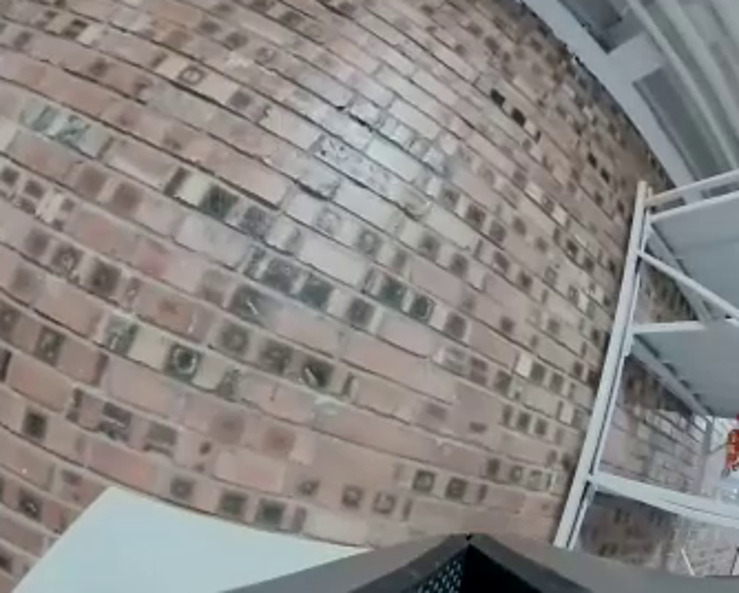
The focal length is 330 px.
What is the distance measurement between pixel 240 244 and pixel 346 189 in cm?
20.7

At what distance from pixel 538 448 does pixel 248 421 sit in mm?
623

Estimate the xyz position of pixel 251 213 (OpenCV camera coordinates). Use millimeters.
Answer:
(-195, -137, 568)

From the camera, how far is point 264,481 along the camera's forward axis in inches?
19.50

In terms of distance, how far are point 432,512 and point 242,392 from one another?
41.5 centimetres

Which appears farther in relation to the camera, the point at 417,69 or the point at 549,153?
the point at 549,153

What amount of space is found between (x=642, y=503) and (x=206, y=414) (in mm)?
1336

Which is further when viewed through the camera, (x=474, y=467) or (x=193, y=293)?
(x=474, y=467)

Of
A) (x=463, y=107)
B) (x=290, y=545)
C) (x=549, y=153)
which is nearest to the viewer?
(x=290, y=545)

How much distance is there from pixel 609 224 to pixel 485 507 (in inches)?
35.50

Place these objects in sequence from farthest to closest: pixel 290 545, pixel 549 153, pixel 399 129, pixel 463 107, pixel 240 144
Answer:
pixel 549 153
pixel 463 107
pixel 399 129
pixel 240 144
pixel 290 545

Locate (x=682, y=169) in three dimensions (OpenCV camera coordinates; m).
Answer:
(1.414, -0.700, 1.129)

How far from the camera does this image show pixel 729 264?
72.9 centimetres

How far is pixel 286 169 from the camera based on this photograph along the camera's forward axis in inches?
23.52

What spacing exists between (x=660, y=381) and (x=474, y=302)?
33.54 inches

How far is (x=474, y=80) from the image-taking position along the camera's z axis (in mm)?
771

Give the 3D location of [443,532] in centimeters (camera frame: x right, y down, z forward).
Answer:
(12.5, 47.3, 55.7)

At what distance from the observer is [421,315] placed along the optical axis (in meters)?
0.626

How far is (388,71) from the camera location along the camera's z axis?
2.286ft

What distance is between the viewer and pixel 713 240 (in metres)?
0.717

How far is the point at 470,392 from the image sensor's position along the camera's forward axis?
628 millimetres

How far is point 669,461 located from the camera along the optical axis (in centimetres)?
83.0
